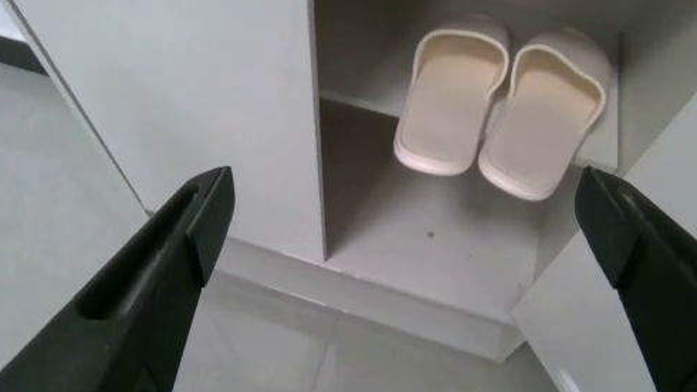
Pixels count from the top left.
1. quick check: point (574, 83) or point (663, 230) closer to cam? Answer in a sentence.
Comparing point (574, 83) and point (663, 230), the smaller distance from the camera belongs to point (663, 230).
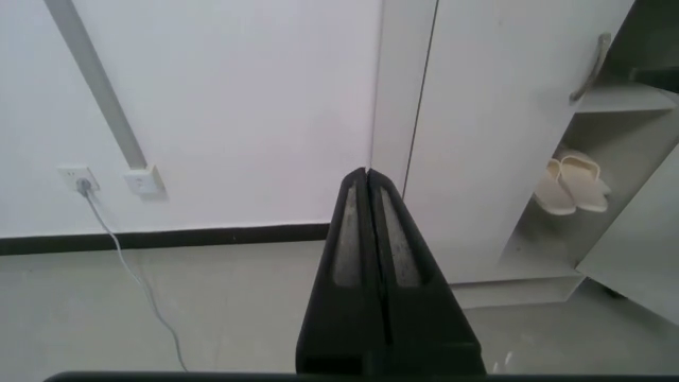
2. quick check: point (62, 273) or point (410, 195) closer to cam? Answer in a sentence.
Comparing point (62, 273) and point (410, 195), the smaller distance from the camera belongs to point (410, 195).
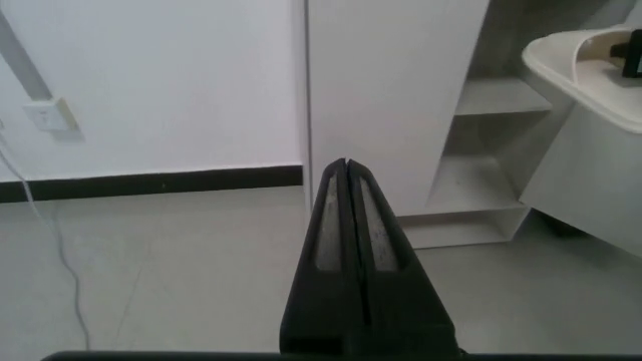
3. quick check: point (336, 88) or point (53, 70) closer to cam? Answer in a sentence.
Comparing point (336, 88) and point (53, 70), the smaller distance from the camera belongs to point (336, 88).
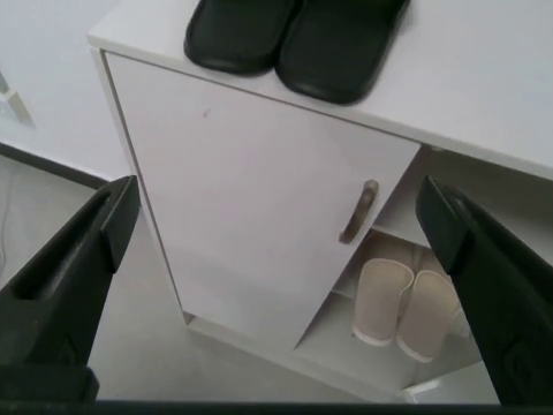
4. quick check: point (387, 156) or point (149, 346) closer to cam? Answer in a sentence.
Comparing point (387, 156) and point (149, 346), the smaller distance from the camera belongs to point (387, 156).
